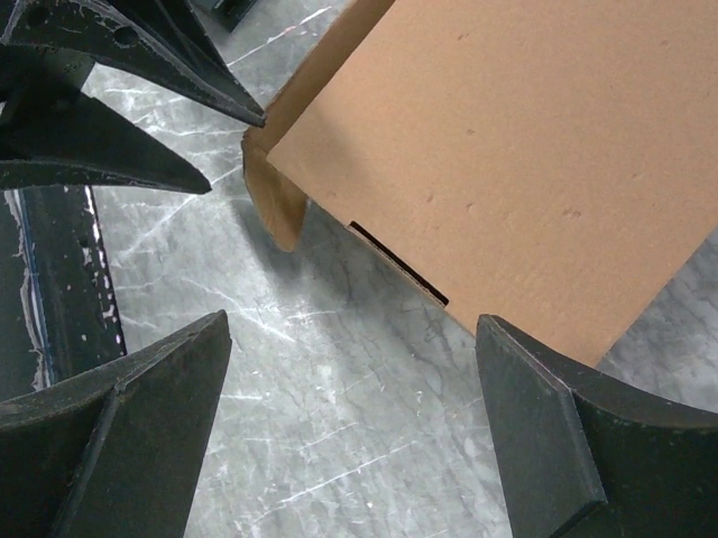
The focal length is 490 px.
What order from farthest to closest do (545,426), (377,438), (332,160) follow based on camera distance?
(377,438), (332,160), (545,426)

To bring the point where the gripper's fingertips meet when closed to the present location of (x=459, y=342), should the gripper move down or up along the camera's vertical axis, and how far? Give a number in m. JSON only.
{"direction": "down", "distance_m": 0.022}

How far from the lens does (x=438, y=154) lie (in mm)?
223

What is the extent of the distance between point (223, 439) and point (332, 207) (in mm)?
164

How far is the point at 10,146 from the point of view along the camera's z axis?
0.197 meters

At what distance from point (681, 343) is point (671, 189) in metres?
0.087

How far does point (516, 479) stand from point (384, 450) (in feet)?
0.556

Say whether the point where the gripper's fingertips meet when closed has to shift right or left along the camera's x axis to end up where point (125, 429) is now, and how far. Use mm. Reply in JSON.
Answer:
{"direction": "left", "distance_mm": 40}

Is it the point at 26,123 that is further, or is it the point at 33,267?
the point at 33,267

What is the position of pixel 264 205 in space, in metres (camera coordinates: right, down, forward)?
(-0.051, -0.034, 0.265)

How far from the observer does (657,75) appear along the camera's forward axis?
0.200 m

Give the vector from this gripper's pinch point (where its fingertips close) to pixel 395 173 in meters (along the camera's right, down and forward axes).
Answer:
(0.019, -0.063, 0.078)

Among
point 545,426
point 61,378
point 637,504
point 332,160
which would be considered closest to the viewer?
point 637,504

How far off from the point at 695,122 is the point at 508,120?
0.074 m

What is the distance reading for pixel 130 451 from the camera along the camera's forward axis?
90 millimetres

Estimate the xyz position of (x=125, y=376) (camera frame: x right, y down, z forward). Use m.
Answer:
(-0.045, 0.021, 0.095)

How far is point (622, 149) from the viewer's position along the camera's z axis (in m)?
0.199

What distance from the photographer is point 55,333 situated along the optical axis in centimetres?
35.2

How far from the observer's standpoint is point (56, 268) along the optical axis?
1.190ft

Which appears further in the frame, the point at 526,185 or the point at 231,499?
the point at 231,499

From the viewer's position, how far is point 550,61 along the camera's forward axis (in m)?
0.215

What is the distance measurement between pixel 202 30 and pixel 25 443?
0.217 m

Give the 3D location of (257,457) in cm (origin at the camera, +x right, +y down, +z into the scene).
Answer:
(-6.0, 11.2, 29.1)

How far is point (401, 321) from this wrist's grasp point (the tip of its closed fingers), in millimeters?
132

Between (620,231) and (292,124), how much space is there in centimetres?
16.9

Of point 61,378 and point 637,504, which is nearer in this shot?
point 637,504

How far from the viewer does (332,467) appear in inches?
10.85
